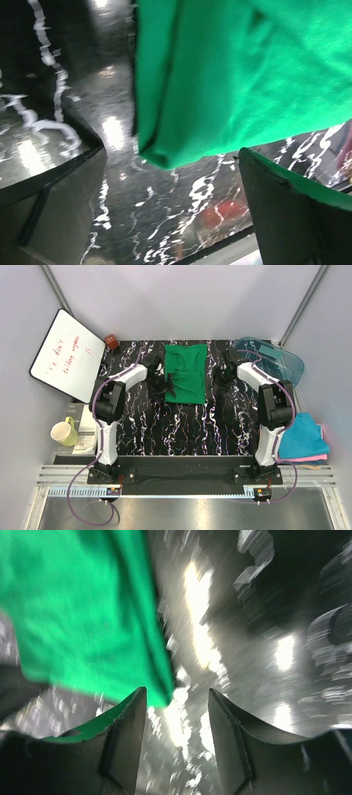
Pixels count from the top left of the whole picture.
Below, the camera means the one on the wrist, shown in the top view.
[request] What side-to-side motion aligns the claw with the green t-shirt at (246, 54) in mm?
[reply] right by 35 mm
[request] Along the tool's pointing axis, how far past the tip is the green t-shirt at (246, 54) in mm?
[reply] roughly 17 mm
